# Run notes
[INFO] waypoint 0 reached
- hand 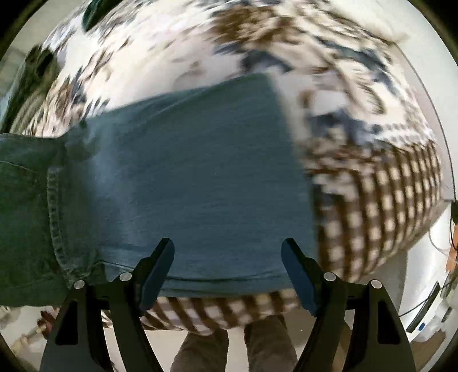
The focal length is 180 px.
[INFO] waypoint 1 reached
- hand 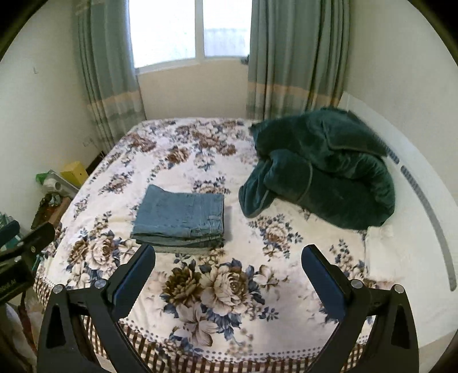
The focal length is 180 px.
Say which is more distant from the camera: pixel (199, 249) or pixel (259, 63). pixel (259, 63)
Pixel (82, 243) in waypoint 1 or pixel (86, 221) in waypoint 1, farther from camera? pixel (86, 221) in waypoint 1
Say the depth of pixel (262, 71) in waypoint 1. roughly 119.0cm
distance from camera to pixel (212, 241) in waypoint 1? roughly 67.3cm
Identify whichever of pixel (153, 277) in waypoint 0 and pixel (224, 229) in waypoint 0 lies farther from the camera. pixel (224, 229) in waypoint 0
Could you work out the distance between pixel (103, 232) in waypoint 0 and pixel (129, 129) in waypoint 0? roughly 17.4cm
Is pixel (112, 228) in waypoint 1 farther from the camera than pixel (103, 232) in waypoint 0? yes
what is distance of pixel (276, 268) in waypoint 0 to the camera roughly 19.1cm
